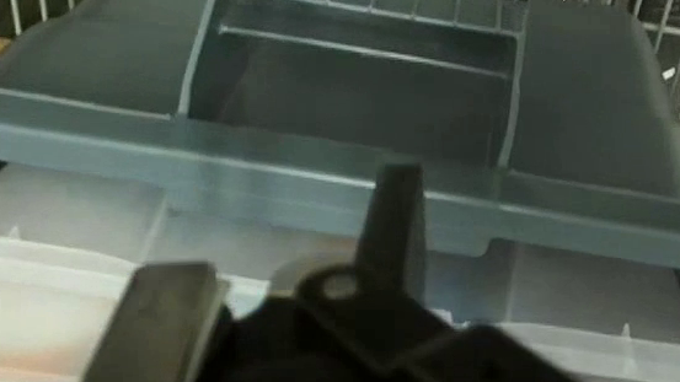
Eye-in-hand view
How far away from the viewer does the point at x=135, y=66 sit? 42.5 cm.
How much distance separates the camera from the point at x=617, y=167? 41.3 cm.
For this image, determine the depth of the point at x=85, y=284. 40.4 cm.
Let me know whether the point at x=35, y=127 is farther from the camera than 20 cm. Yes.
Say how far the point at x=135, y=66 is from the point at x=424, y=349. 35.0 cm.
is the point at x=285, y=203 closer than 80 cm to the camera Yes.
